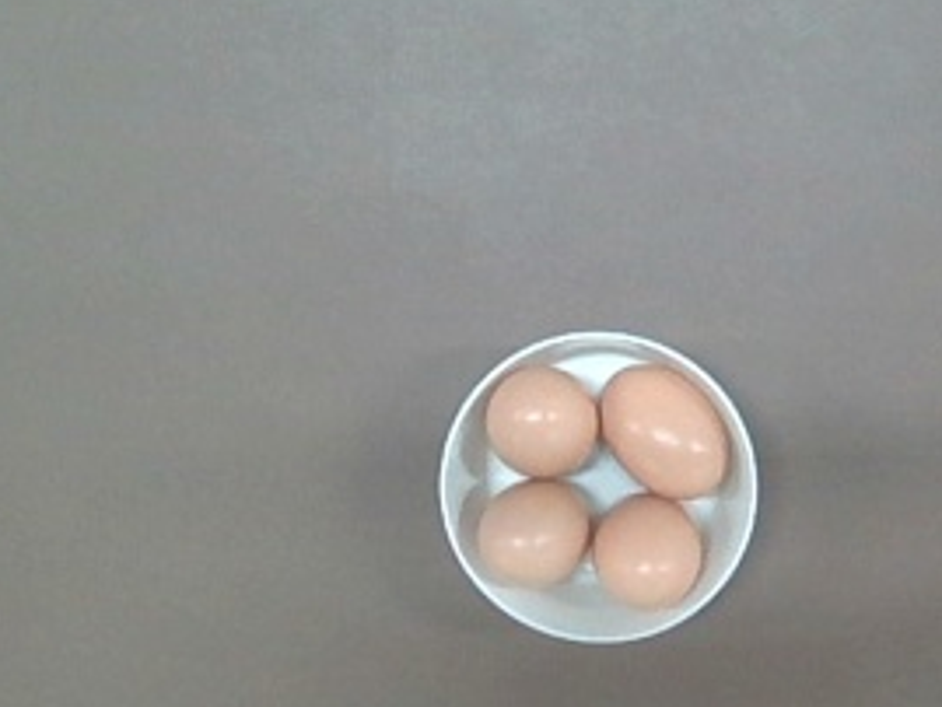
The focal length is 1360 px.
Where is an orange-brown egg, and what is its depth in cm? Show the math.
Position in the image: (537, 523)
Edges: (478, 533), (586, 533)
Apparent size = 586 - 478 = 108 px
Actual size ≈ 4.1 cm
Depth = focal length · actual size / apparent size = 1360 · 4.1 / 108 = 51.6 cm
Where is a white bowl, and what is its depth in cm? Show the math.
Position in the image: (569, 610)
Edges: (439, 488), (754, 488)
Apparent size = 754 - 439 = 315 px
Actual size ≈ 12.1 cm
Depth = focal length · actual size / apparent size = 1360 · 12.1 / 315 = 52.2 cm
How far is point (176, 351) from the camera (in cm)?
55.2
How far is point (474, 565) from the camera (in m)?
0.520
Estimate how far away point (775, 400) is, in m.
0.549
